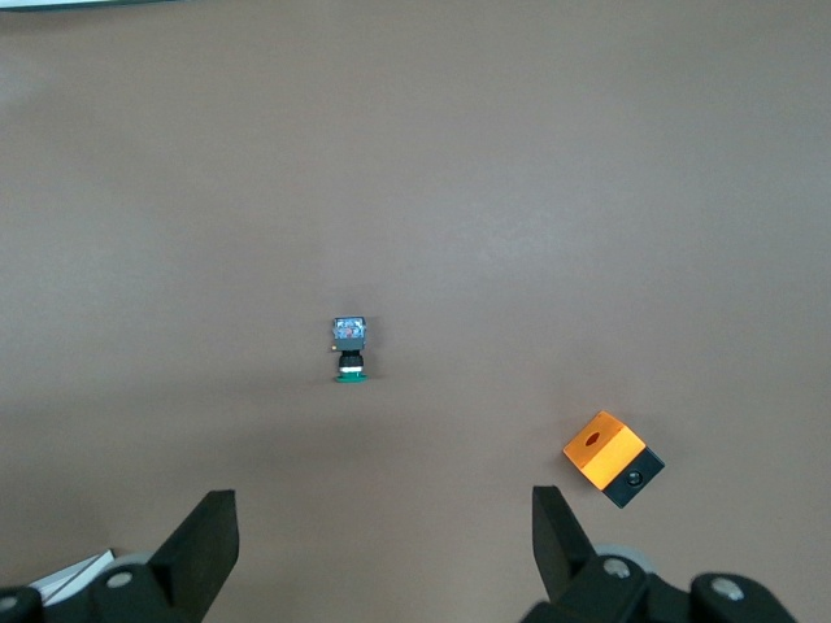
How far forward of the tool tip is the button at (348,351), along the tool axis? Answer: 431 millimeters.
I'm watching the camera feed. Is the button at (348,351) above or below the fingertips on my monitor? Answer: Above.
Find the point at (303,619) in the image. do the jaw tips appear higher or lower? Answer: Higher.
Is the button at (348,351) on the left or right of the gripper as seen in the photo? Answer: Left!
